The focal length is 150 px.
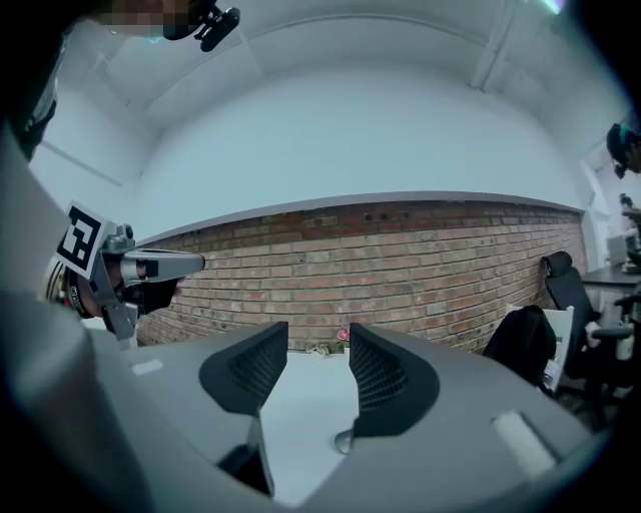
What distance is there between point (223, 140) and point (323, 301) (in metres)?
1.187

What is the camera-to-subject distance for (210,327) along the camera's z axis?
0.728 m

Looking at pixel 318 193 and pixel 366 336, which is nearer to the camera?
pixel 366 336

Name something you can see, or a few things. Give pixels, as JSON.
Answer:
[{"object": "mouse", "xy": [345, 438]}]

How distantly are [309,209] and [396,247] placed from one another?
0.460 m

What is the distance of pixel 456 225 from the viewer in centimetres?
62.8

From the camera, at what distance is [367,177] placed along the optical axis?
23.34 inches

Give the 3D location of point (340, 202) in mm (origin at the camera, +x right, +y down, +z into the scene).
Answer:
(85, -225, 661)

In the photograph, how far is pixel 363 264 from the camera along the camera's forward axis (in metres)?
0.673

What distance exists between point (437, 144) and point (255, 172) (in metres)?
0.953

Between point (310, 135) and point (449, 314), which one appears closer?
point (449, 314)

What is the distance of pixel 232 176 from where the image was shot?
2.303 ft

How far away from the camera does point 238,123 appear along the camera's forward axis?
0.788 meters

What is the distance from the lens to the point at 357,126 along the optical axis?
64.7 centimetres

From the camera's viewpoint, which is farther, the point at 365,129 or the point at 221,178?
the point at 221,178

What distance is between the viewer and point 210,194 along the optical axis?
27.96 inches

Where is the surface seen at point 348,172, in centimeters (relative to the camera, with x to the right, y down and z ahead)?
(11.6, -34.7, 60.9)

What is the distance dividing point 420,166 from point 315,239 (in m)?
0.603
